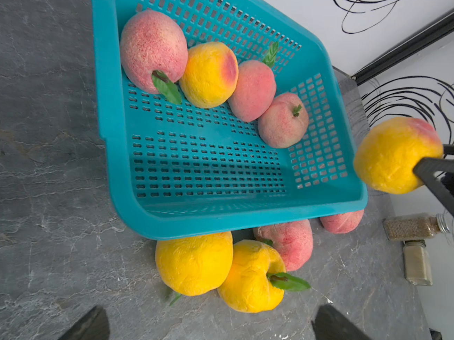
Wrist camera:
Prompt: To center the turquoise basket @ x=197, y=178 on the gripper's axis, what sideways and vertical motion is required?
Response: left by 1.7 centimeters, down by 4.4 centimeters

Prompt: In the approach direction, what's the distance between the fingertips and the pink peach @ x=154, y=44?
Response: 19.7 centimeters

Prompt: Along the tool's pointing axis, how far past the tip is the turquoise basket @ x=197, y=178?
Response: 21.2 centimeters

